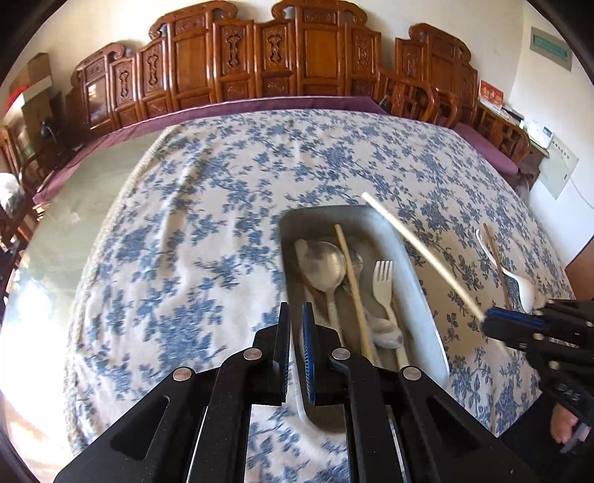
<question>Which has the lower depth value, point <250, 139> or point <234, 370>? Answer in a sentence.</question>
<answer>For point <250, 139> versus point <234, 370>, closer to the camera is point <234, 370>.</answer>
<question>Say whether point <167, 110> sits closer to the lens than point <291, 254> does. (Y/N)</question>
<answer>N</answer>
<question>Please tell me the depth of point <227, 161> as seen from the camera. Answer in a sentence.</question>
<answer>From the lens, point <227, 161> is about 15.4 inches away.</answer>
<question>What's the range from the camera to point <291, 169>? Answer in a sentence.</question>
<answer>The distance from the camera to point <291, 169> comes out to 14.6 inches.</answer>
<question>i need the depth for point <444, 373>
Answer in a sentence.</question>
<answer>In camera coordinates, point <444, 373> has a depth of 5.4 inches.</answer>
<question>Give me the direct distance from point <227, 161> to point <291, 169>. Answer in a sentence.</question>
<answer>The segment joining point <227, 161> and point <291, 169> has a length of 5.0 inches.</answer>
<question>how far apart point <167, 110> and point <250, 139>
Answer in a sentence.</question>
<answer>From point <167, 110> to point <250, 139> it is 39.8 inches.</answer>
